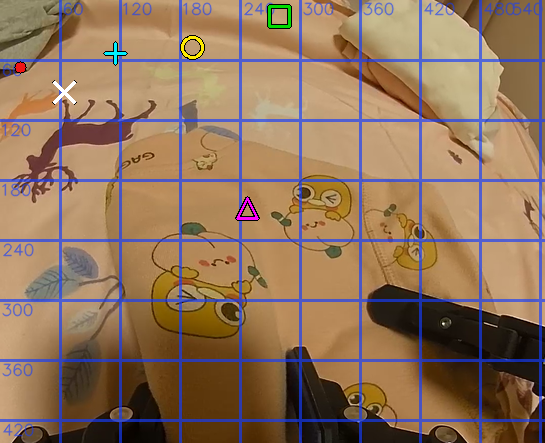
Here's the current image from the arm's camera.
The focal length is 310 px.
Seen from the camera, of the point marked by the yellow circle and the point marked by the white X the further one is the point marked by the yellow circle.
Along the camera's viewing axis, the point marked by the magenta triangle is 15 cm out.
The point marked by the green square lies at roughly 37 cm from the camera.
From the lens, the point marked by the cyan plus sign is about 29 cm away.
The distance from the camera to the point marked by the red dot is 23 cm.
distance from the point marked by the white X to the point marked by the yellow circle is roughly 18 cm
